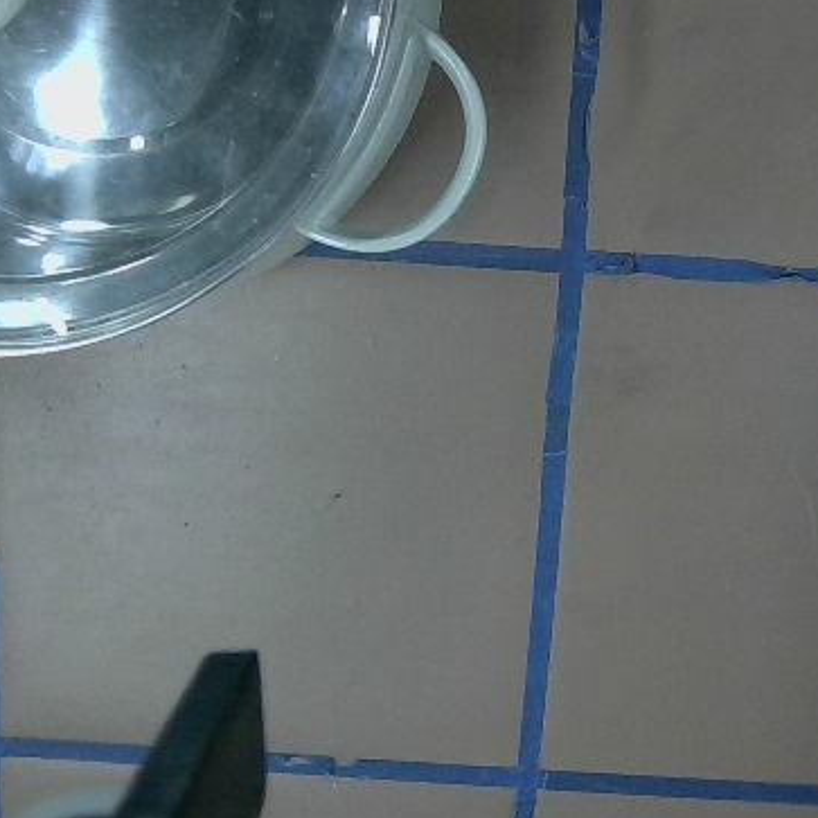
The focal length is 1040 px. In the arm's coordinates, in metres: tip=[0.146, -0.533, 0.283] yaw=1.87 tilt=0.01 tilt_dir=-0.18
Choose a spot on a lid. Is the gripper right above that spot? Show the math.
Lid: at (98, 113)
Spot straight below the gripper: (531, 354)
Gap right in the image ≈ -0.151 m
Gap up in the image ≈ 0.101 m
Image right, in the arm's axes = (cos(yaw), sin(yaw)) = (cos(1.87), sin(1.87)) = (-0.295, 0.956)
Image up, in the arm's axes = (-sin(yaw), cos(yaw)) = (-0.956, -0.295)
Move = gap right * image right + gap up * image up = -0.151 * (-0.295, 0.956) + 0.101 * (-0.956, -0.295) = (-0.052, -0.174) m
Target = tip + move = (0.146, -0.533) + (-0.052, -0.174) = (0.094, -0.707) m
Distance to move = sqrt((-0.052)^2 + (-0.174)^2) = 0.182 m
Lined up (within 0.02 m)? 0.182 >= 0.02, so no
